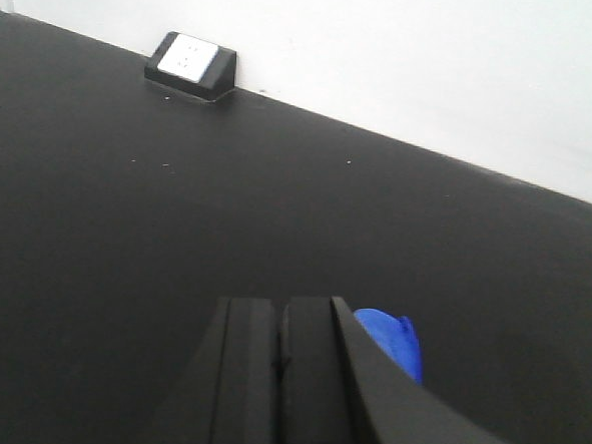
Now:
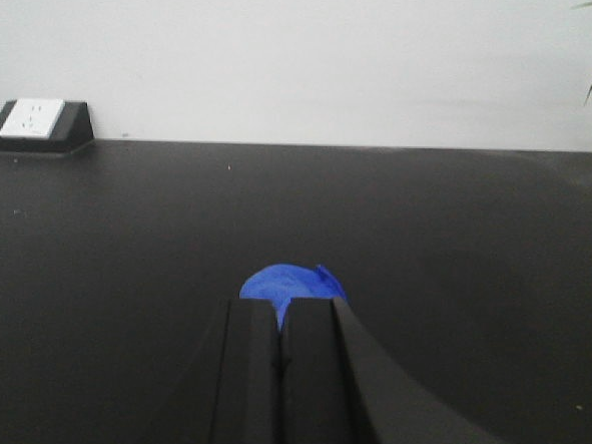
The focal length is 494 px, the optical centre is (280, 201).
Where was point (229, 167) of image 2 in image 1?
[349, 161]
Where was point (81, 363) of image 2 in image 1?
[198, 348]
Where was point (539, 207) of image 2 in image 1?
out of view
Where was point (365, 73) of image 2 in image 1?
[513, 103]
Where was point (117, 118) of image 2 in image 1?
[260, 74]
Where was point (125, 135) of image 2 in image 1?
[262, 91]
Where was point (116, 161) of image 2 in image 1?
[250, 123]
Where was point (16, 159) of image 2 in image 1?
[168, 97]
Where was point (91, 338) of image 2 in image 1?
[208, 326]
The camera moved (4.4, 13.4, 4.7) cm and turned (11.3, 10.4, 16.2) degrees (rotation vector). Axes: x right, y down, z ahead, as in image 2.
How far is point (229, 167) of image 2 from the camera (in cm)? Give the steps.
Same point in image 1: (349, 161)
Lens distortion: small
Without the rotation = (349, 161) rotated by (-11.3, -10.4, -16.2) degrees = (260, 253)
Shift in y = 253 − 167 = 86 px
Pixels from centre = 253 − 201 = 52 px
Depth = (focal length × move down − pixels from centre × move ahead) / shift = (494 × 13.4 − 52 × 4.7) / 86 = (6619.6 − 244.4) / 86 = 6375.2 / 86 = 74.1 cm
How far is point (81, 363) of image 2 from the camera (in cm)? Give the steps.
Same point in image 1: (198, 348)
Lens distortion: small
Without the rotation = (198, 348) rotated by (-11.3, -10.4, -16.2) degrees = (157, 504)
Shift in y = 504 − 363 = 141 px
Pixels from centre = 504 − 201 = 303 px
Depth = (focal length × move down − pixels from centre × move ahead) / shift = (494 × 13.4 − 303 × 4.7) / 141 = (6619.6 − 1424.1) / 141 = 5195.5 / 141 = 36.8 cm
